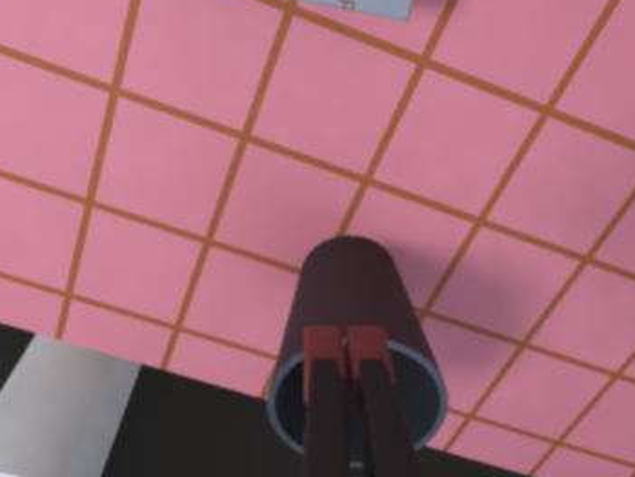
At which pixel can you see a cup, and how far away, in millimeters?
(346, 297), 241 millimeters

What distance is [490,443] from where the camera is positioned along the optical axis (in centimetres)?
37.0

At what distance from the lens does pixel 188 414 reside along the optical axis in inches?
22.93

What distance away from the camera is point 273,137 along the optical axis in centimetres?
26.8

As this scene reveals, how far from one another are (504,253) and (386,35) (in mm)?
123

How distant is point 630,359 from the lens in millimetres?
335

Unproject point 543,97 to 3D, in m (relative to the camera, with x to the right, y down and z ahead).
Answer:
(0.096, -0.060, 0.258)

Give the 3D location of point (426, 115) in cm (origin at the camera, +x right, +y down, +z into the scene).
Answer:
(4.7, -5.3, 26.3)

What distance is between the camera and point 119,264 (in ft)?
0.998

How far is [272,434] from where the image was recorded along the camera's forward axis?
602 mm

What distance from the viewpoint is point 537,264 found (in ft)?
0.993

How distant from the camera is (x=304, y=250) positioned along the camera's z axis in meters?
0.299
